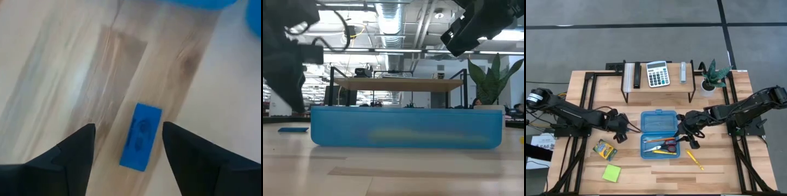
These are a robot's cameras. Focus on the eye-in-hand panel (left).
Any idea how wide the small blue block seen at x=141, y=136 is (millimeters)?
20
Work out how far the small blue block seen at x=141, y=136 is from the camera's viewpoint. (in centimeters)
13.5
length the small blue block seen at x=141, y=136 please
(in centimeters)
5.0
